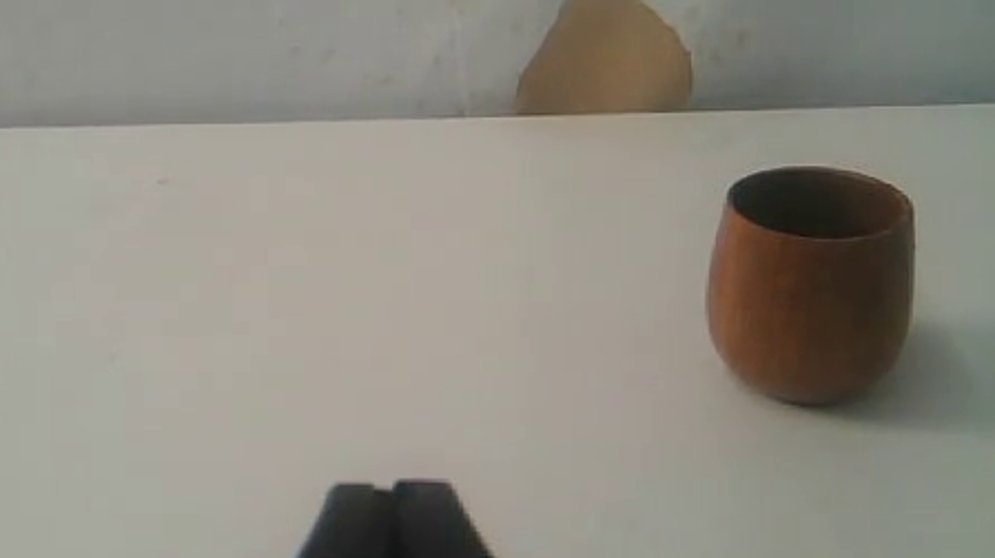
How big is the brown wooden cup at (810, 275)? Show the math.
Physical size: about 9.1 cm
Edge pixels: (799, 401), (821, 170)
Size in pixels = sqrt((821 - 799)^2 + (401 - 170)^2) = 232 px
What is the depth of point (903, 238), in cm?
38.6
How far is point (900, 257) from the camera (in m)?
0.388
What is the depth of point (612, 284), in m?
0.515
